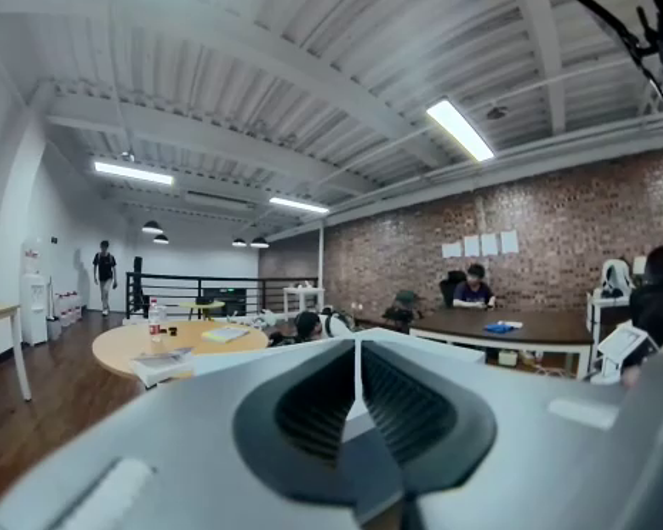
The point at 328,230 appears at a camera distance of 560.9 centimetres.
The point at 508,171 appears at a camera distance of 225.1 centimetres.
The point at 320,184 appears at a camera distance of 350.5 centimetres.
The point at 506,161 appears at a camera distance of 209.0 centimetres.
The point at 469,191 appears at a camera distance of 276.8 centimetres.
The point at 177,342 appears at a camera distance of 107.0 centimetres.
